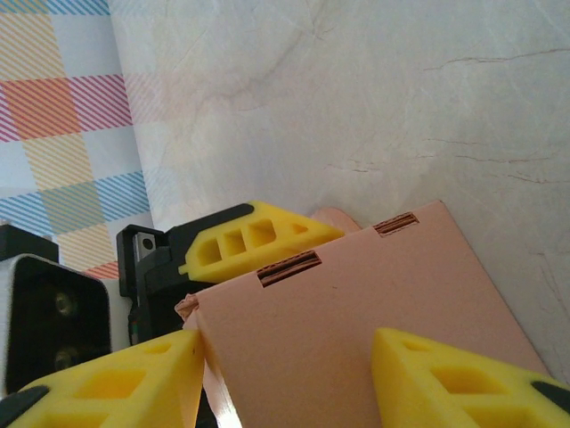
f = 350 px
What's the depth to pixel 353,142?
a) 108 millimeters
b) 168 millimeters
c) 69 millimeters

b

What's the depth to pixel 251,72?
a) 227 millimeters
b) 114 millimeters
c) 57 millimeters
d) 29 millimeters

a

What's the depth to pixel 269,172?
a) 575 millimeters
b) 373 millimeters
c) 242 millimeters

c

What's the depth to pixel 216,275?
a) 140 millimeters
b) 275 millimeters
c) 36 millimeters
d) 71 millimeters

a

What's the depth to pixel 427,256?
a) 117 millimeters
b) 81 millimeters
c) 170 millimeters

a

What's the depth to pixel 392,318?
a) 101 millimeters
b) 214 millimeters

a

